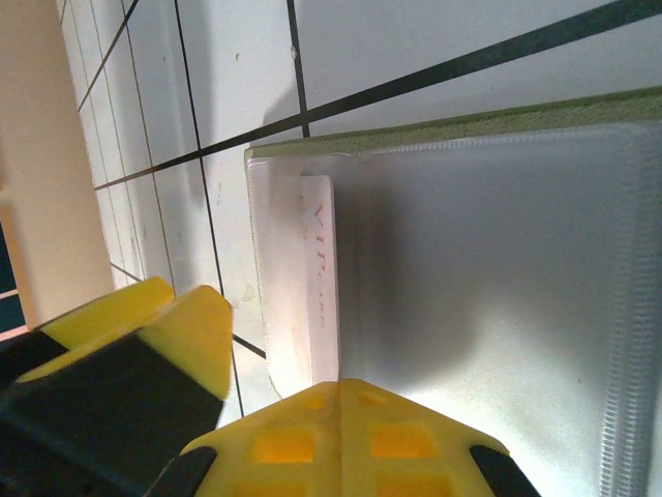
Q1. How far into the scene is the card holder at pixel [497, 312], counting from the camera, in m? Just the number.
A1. 0.087

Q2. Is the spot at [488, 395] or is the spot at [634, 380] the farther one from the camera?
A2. spot at [488, 395]

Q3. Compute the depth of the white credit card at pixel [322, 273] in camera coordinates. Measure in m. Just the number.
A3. 0.112

